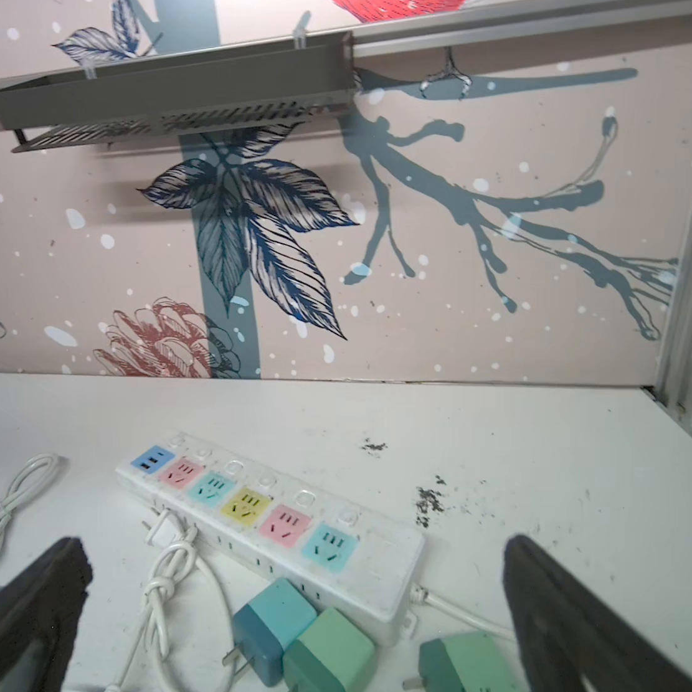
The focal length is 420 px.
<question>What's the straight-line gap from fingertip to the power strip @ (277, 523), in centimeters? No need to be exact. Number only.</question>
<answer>28</answer>
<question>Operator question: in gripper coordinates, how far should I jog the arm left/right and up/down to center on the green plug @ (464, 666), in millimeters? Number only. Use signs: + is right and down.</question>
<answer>[102, 195]</answer>
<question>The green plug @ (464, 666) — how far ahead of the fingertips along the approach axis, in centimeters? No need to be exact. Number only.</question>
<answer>7</answer>
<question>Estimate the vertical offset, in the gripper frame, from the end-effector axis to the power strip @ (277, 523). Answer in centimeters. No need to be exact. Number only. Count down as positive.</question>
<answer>21</answer>
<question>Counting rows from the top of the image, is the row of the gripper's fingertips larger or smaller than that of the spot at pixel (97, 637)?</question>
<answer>smaller</answer>
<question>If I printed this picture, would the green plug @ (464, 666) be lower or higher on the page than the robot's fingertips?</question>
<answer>lower</answer>
